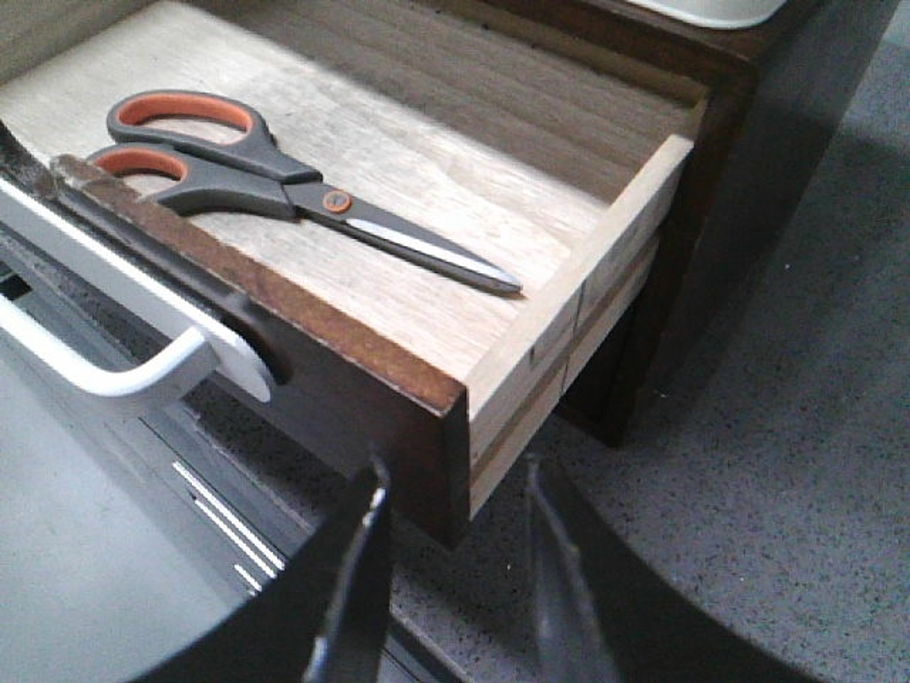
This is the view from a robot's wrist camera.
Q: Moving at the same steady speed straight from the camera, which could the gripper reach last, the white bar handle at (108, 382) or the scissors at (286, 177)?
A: The scissors.
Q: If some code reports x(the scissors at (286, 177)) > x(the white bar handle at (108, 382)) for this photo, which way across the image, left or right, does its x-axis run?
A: Right.
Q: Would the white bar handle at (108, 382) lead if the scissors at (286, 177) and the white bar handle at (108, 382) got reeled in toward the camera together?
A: Yes.
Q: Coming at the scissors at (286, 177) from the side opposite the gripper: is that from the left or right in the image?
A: Left.
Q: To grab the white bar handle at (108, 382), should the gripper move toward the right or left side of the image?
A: Left.
